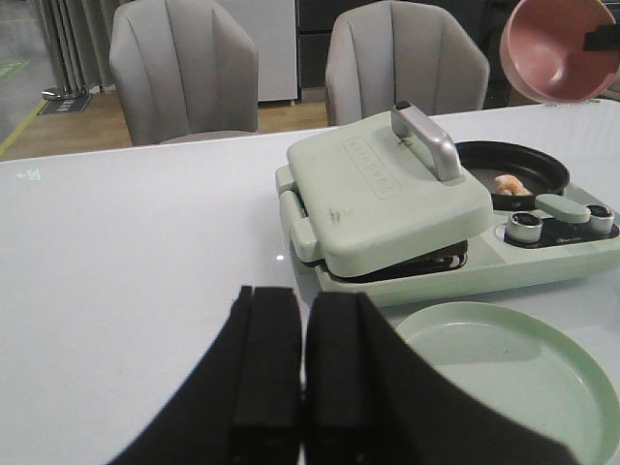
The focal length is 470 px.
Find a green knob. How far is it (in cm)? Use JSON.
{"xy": [554, 205], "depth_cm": 48.1}
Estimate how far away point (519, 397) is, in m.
0.393
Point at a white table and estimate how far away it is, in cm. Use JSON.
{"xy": [127, 251], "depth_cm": 59.6}
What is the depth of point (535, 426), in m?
0.370
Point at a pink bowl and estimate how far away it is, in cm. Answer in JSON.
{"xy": [562, 48], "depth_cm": 56.7}
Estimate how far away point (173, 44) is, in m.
1.644
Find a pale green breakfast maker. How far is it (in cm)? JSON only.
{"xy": [436, 227], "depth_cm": 42.5}
